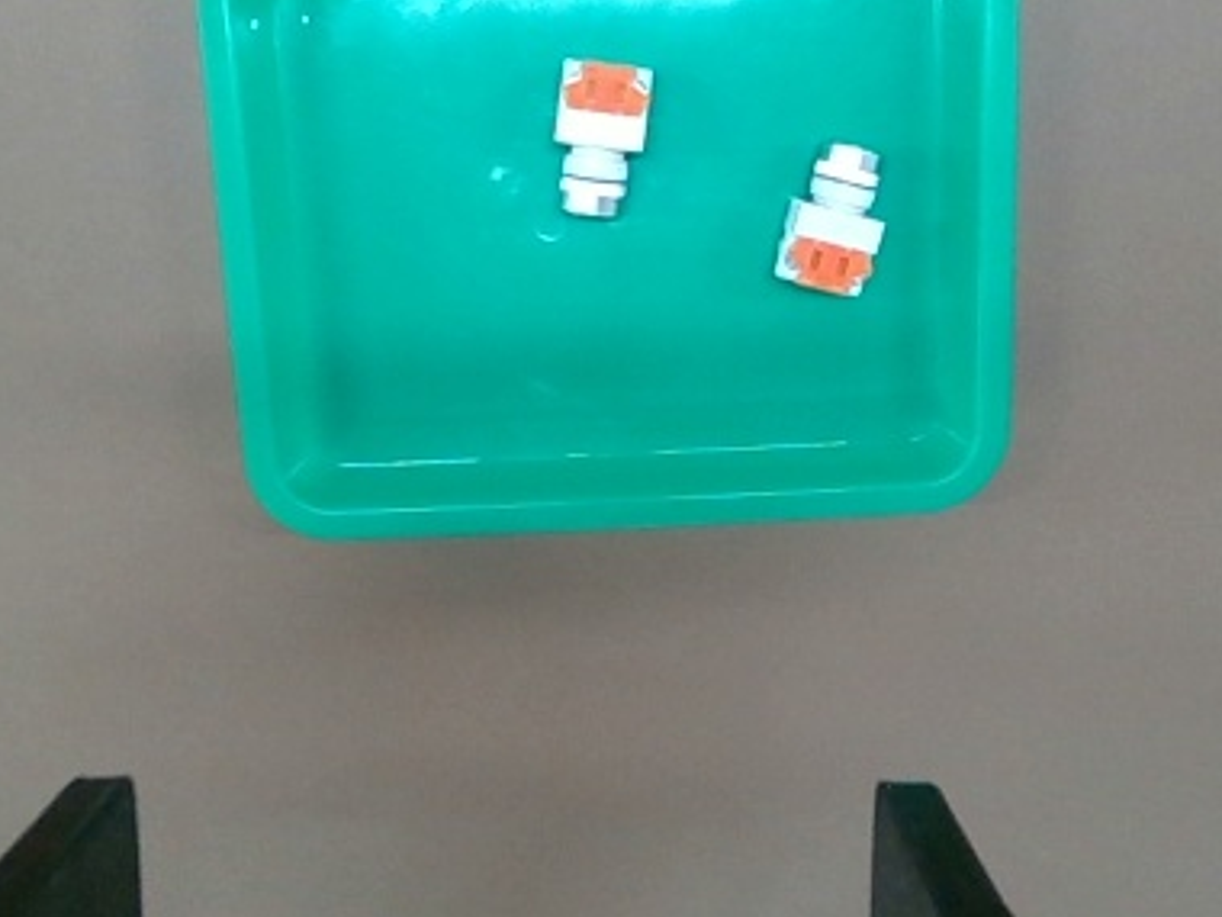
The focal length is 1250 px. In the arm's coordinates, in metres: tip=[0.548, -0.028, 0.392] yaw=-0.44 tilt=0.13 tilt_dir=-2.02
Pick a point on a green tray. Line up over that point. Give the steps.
Green tray: at (467, 358)
Spot straight below the gripper: (565, 280)
Gap right in the picture: about -0.044 m
Gap up in the picture: about -0.035 m
Picture right, in the arm's axes = (cos(yaw), sin(yaw)) = (cos(-0.44), sin(-0.44)) = (0.905, -0.426)
Picture up, in the arm's axes = (-sin(yaw), cos(yaw)) = (0.426, 0.905)
Move = gap right * picture right + gap up * picture up = -0.044 * (0.905, -0.426) + (-0.035) * (0.426, 0.905) = (-0.055, -0.013) m
New position = tip + move = (0.548, -0.028) + (-0.055, -0.013) = (0.493, -0.041) m
Length of the move = sqrt((-0.055)^2 + (-0.013)^2) = 0.057 m
Lined up before the move (within 0.02 m)? 0.057 >= 0.02, so no
